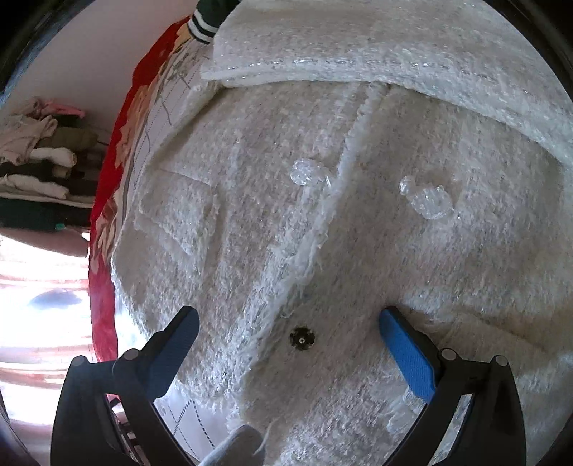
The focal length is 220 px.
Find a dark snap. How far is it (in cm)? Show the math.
Position in the image: (302, 338)
Opposite edges: (292, 330), (312, 346)
Size in pixels = sqrt((312 - 292)**2 + (346 - 330)**2) = 26 px
True size ~ 1.4 cm
Depth = focal length * true size / size in pixels = 220 * 1.4 / 26 = 11.8 cm
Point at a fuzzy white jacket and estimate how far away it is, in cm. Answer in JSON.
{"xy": [358, 222], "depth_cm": 10.5}
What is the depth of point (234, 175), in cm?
14.9
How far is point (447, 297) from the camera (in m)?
0.079
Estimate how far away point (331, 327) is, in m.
0.106
